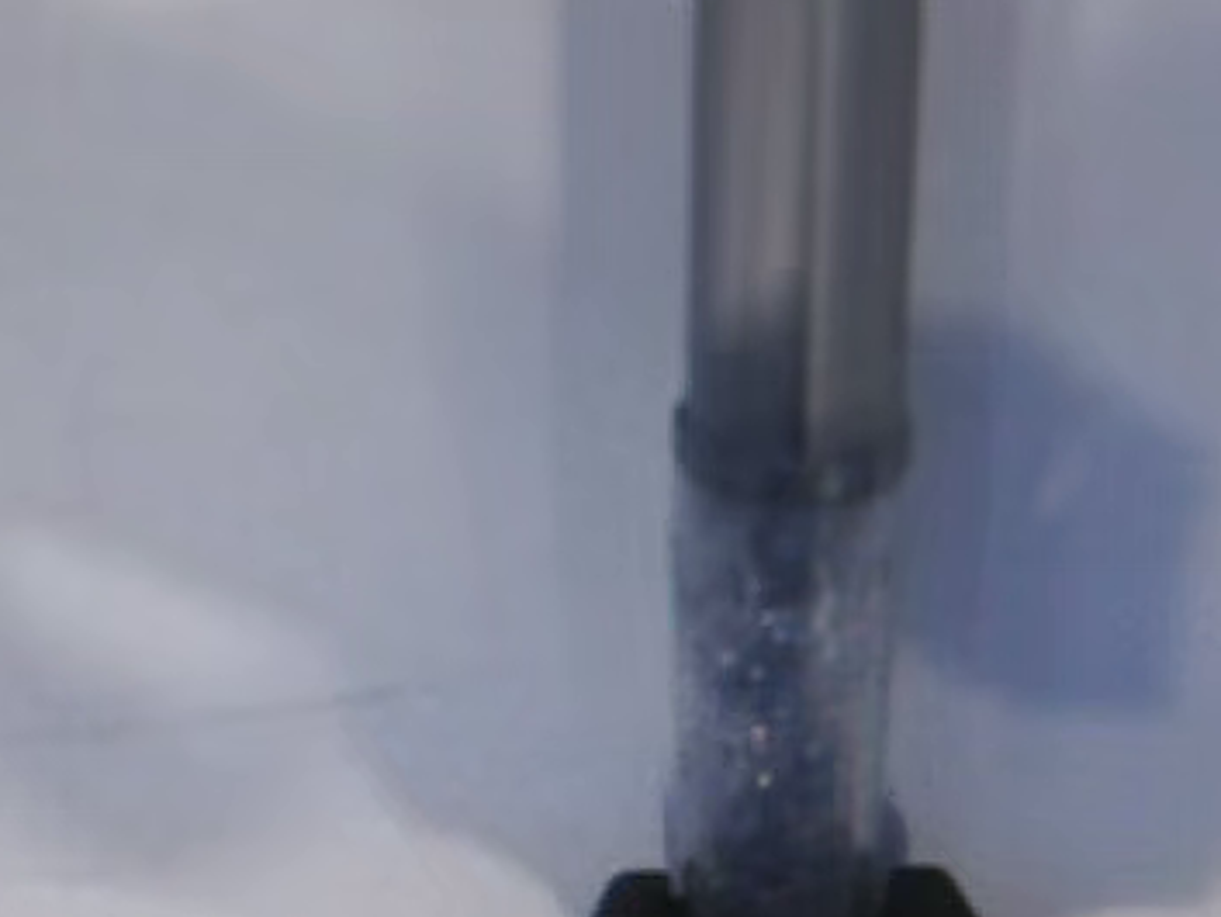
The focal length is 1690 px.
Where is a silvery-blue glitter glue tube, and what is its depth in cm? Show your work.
Location: (786, 669)
Edge pixels: (675, 653), (890, 661)
Span in the image = √((890 − 675)² + (661 − 653)²) = 215 px
Physical span ≈ 1.4 cm
Depth = focal length × physical span ÷ span in the image = 1690 × 1.4 ÷ 215 = 11.0 cm
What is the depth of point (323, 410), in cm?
11.2
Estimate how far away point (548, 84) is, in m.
0.101
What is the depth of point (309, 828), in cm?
12.8
